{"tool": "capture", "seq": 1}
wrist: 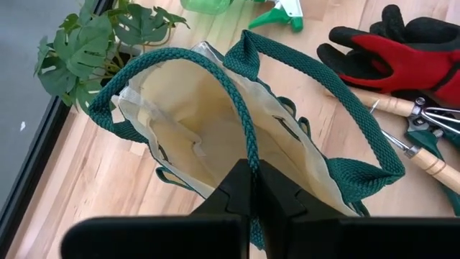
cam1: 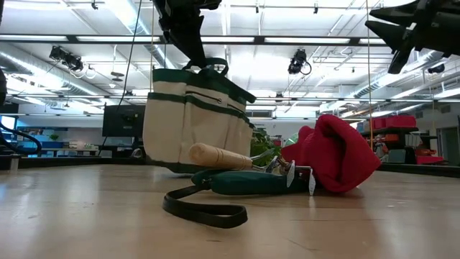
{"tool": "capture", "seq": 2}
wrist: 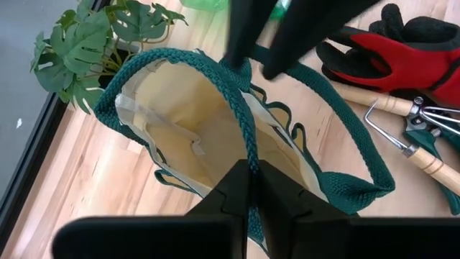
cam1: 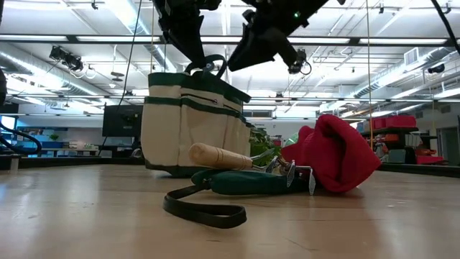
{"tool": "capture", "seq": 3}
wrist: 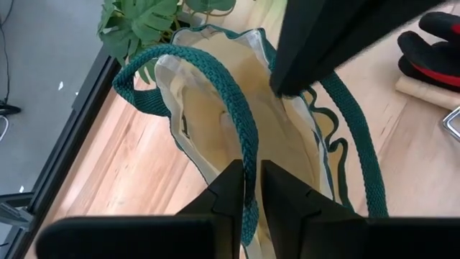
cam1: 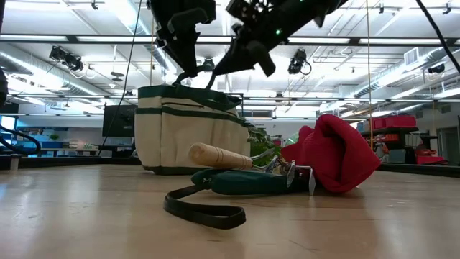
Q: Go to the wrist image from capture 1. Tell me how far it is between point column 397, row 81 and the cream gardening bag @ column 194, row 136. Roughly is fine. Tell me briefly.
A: They're about 0.23 m apart.
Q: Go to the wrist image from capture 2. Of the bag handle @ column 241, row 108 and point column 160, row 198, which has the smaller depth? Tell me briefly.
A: That would be the bag handle @ column 241, row 108.
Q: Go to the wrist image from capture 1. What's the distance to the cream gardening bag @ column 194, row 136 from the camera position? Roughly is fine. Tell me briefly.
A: Looks like 0.14 m.
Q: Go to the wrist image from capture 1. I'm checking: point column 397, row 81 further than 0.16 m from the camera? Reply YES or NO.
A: YES
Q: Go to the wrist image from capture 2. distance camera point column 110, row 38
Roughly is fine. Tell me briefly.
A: Point column 110, row 38 sits about 0.23 m away.
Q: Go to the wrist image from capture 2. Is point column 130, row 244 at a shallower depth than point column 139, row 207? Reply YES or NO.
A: YES
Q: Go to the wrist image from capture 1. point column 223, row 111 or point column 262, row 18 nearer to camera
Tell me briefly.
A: Point column 223, row 111 is nearer.
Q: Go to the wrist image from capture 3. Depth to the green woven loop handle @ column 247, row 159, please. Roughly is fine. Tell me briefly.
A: Looks like 0.10 m.
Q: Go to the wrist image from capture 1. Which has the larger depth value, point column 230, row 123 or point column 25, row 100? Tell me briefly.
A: Farther: point column 25, row 100
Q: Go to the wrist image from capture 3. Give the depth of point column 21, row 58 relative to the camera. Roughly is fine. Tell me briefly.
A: Around 1.70 m.
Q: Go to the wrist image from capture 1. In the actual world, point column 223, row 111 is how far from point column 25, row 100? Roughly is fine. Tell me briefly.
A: They're about 1.83 m apart.
